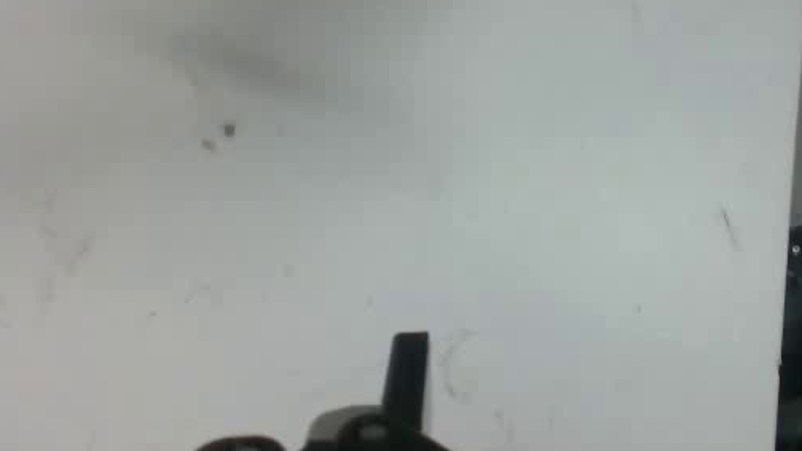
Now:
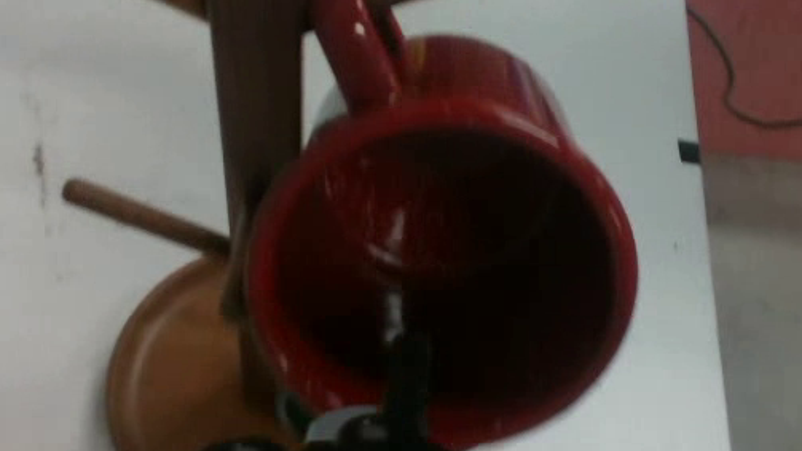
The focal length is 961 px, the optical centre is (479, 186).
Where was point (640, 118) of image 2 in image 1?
out of view
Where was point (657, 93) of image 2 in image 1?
out of view
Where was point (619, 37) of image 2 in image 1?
out of view
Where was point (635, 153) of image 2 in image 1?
out of view
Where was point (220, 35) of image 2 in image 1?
out of view
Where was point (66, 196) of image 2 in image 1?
out of view
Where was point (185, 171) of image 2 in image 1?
out of view
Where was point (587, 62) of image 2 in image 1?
out of view
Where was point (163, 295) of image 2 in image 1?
out of view
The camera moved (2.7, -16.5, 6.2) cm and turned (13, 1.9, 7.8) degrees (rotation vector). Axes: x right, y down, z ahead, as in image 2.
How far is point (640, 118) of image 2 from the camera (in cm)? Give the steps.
Match in image 1: out of view, so can't triangulate
Depth: about 61.4 cm
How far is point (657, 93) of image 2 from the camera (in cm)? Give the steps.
Match in image 1: out of view, so can't triangulate
Depth: about 63.0 cm
